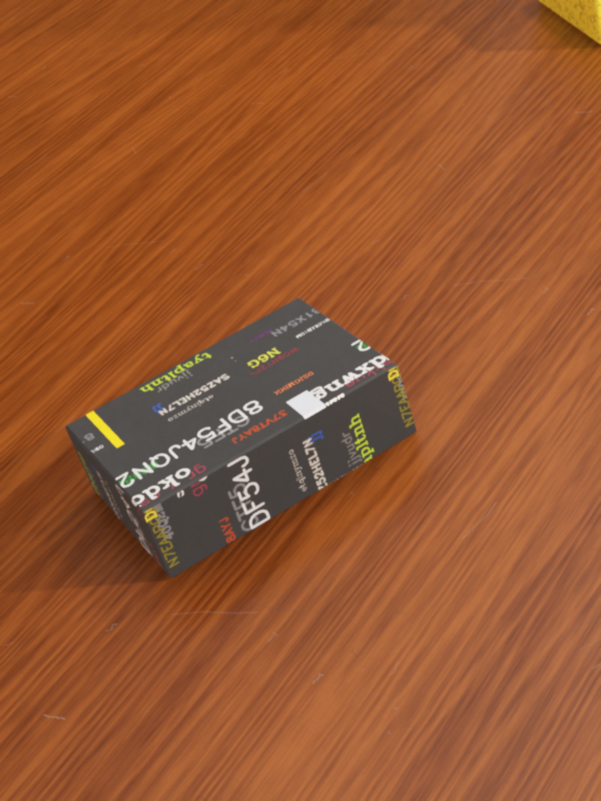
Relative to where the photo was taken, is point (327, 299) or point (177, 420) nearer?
point (177, 420)

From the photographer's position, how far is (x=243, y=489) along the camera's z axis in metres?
0.501

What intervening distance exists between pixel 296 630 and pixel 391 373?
101mm

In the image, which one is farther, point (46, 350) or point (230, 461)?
point (46, 350)

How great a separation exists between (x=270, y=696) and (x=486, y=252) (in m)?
0.247

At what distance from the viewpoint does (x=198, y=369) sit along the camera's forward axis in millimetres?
545

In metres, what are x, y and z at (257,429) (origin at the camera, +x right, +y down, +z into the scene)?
(-0.015, 0.010, 0.503)

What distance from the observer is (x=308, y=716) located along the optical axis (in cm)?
43.4

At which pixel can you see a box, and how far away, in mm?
(241,432), 505 mm

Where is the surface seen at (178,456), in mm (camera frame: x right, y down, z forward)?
(-42, 19, 504)

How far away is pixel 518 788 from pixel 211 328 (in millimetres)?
289

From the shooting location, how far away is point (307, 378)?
52.1 centimetres

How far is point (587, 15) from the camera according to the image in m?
0.750

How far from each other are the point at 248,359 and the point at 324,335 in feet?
0.096

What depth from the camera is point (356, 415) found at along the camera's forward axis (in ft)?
1.683

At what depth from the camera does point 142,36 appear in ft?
3.123

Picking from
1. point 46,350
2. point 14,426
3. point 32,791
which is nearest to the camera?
point 32,791

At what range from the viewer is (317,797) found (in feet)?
1.339
